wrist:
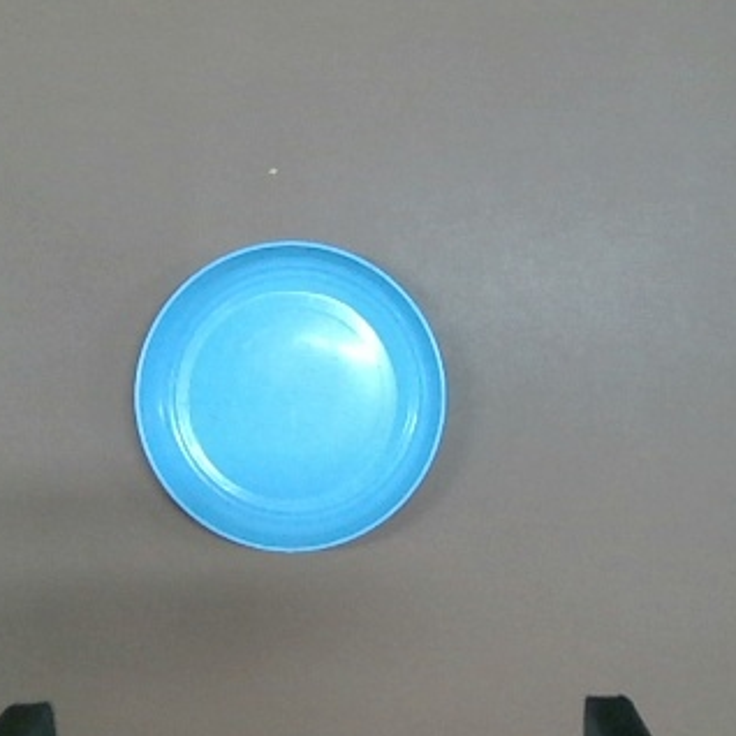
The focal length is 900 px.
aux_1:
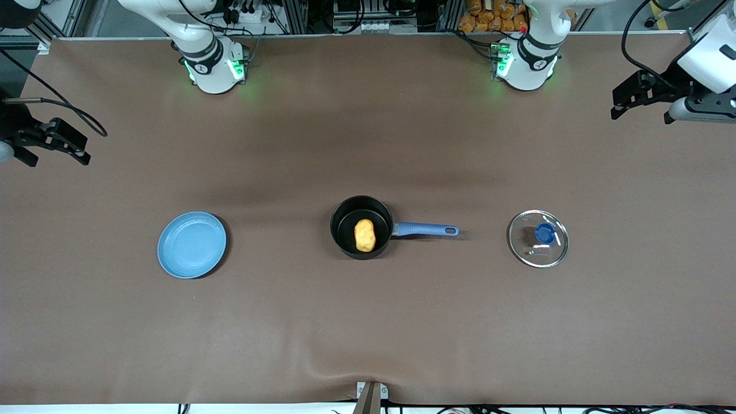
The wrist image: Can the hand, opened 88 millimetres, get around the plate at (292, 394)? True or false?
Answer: False.
